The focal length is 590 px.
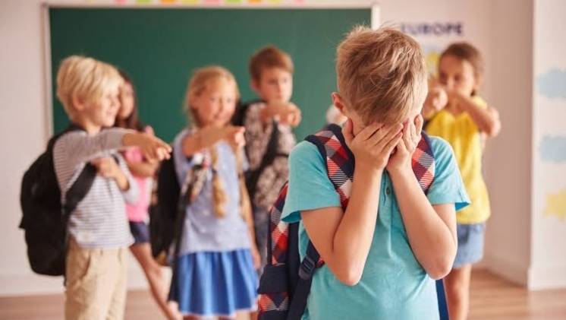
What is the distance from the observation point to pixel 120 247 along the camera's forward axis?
206 centimetres

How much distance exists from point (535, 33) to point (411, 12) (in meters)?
0.85

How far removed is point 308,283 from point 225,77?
1463 millimetres

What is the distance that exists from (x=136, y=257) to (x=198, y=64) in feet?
4.79

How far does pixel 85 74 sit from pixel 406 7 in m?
2.66

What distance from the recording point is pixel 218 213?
2.34 m

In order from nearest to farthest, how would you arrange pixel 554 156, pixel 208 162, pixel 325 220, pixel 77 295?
pixel 325 220 → pixel 77 295 → pixel 208 162 → pixel 554 156

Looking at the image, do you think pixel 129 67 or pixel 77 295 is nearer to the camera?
pixel 77 295

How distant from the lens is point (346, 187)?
1108 mm

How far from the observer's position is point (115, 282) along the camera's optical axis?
81.0 inches

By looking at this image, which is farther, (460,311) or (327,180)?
(460,311)

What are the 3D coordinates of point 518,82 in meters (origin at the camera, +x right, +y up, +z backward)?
(1.54, 0.50, -3.83)

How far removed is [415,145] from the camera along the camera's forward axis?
109cm

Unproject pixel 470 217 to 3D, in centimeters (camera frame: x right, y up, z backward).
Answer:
(78, -24, -245)

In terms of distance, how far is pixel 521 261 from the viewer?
12.5 ft

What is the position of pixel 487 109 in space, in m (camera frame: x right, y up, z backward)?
(0.87, 0.21, -2.49)

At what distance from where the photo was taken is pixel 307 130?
13.2 ft

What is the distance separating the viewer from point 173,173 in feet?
7.93

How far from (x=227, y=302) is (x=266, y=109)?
85 cm

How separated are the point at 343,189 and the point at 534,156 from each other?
116 inches

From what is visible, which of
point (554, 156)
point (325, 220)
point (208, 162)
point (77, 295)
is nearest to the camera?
point (325, 220)

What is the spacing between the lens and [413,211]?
1074mm

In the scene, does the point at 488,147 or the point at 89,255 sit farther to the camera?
the point at 488,147
